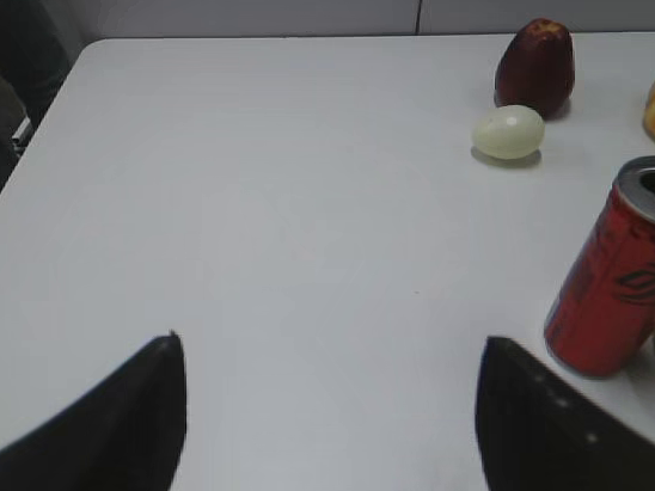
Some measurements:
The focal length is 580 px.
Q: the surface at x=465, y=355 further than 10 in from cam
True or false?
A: true
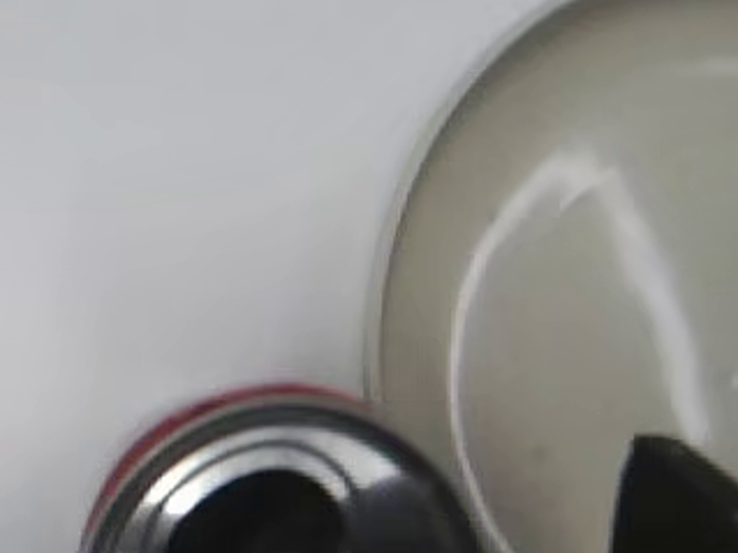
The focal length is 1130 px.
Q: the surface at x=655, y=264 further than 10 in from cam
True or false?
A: true
